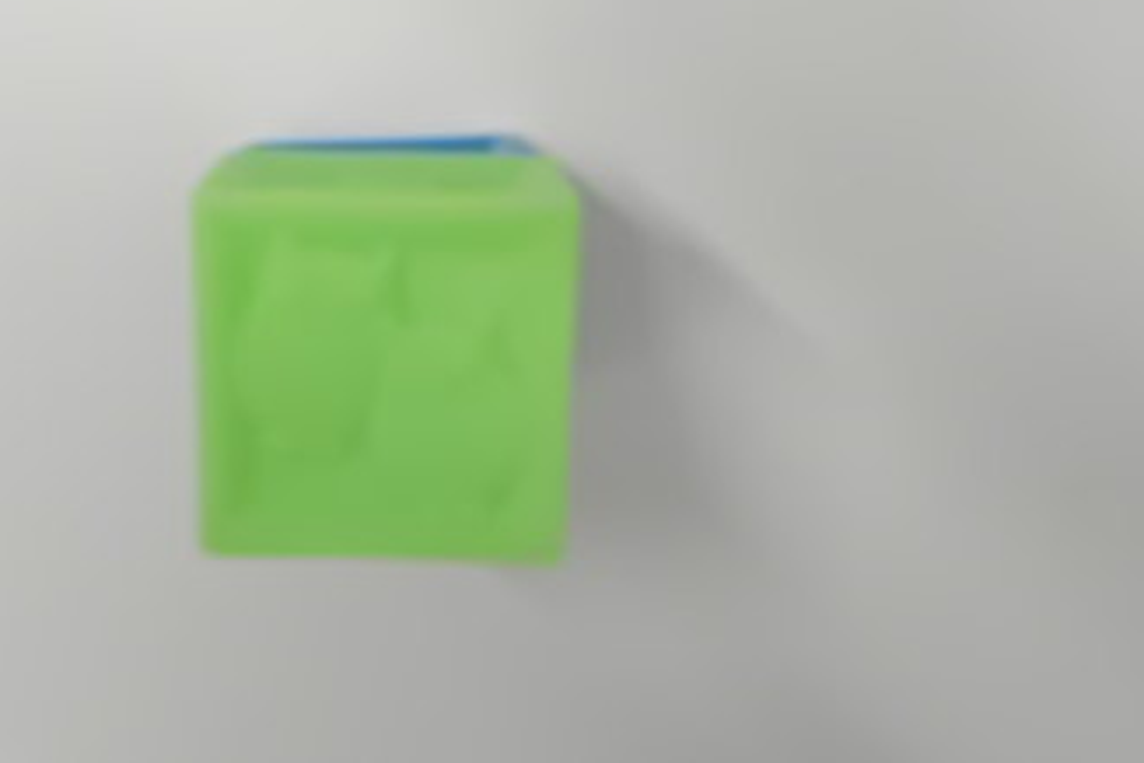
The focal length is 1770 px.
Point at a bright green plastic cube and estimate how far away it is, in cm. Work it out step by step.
Pixel: (383, 285)
Endpoints: (201, 351), (572, 351)
Apparent size = 572 − 201 = 371 px
Physical size ≈ 5.3 cm
Depth = focal length × physical size / apparent size = 1770 × 5.3 / 371 = 25.3 cm
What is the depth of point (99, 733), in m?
0.380
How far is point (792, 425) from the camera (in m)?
0.362
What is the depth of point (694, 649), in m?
0.375
